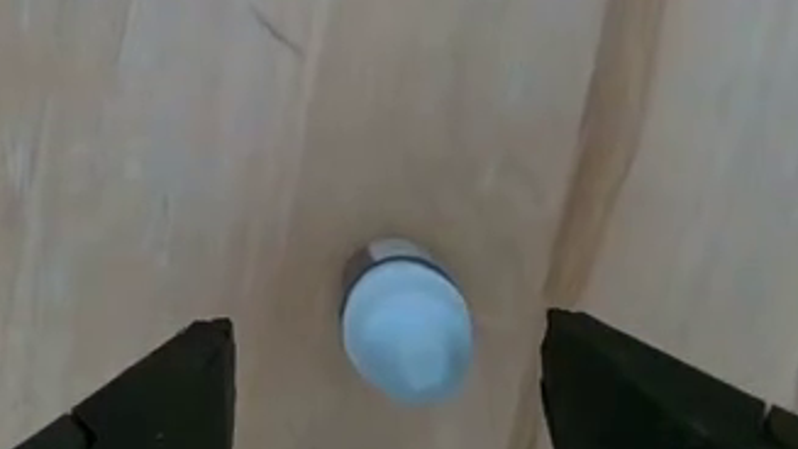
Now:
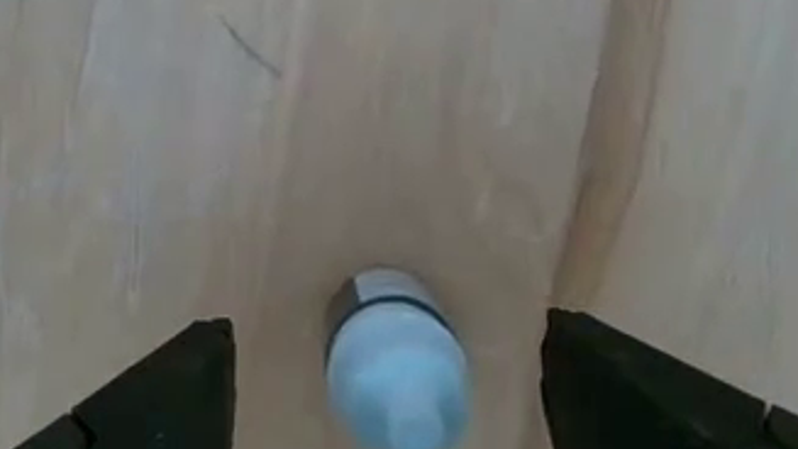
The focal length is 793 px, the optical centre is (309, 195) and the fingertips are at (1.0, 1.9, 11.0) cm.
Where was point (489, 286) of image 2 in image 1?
[492, 256]
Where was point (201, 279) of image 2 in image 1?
[225, 244]
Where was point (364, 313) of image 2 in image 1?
[377, 270]
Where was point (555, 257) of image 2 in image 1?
[554, 231]
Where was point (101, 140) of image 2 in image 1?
[135, 113]
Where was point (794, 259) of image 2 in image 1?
[776, 242]
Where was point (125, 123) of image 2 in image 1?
[158, 98]
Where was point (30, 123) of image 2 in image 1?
[70, 97]
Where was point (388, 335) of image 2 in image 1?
[399, 288]
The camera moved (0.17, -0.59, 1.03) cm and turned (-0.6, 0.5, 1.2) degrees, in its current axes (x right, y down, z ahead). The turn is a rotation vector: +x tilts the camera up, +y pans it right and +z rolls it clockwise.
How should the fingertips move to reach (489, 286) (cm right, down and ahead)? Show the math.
In image 1: (492, 256)
Lens distortion: small
Without the rotation = (492, 256) rotated by (0.6, -0.5, -1.2) degrees = (486, 244)
Parallax in y = 244 - 286 = -42 px
Pixels from centre = 244 - 195 = 49 px
Depth = (focal length · move down - pixels from centre · move ahead) / parallax = (793 · (-0.59) - 49 · 1.03) / (-42) = (-467.87 - 50.47) / (-42) = -518.34 / (-42) = 12.3 cm
Right of the camera = (x - centre x) · depth / focal length = (489 - 309) · 12.3 / 793 = 2.8 cm
Down from the camera = (y - centre y) · depth / focal length = (286 - 195) · 12.3 / 793 = 1.4 cm
From the fingertips = (right, down, depth) - fingertips = (2.8, 1.4, 12.3) - (1.0, 1.9, 11.0) = (1.8, -0.5, 1.3) cm
Between the fingers? maybe
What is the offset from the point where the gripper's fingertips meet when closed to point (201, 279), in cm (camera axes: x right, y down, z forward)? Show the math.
In image 1: (225, 244)
Lens distortion: small
Without the rotation = (225, 244) rotated by (0.6, -0.5, -1.2) degrees = (219, 238)
Parallax in y = 238 - 279 = -41 px
Pixels from centre = 238 - 195 = 43 px
Depth = (focal length · move down - pixels from centre · move ahead) / parallax = (793 · (-0.59) - 43 · 1.03) / (-41) = (-467.87 - 44.29) / (-41) = -512.16 / (-41) = 12.5 cm
Right of the camera = (x - centre x) · depth / focal length = (201 - 309) · 12.5 / 793 = -1.7 cm
Down from the camera = (y - centre y) · depth / focal length = (279 - 195) · 12.5 / 793 = 1.3 cm
From the fingertips = (right, down, depth) - fingertips = (-1.7, 1.3, 12.5) - (1.0, 1.9, 11.0) = (-2.7, -0.6, 1.5) cm
Between the fingers? no
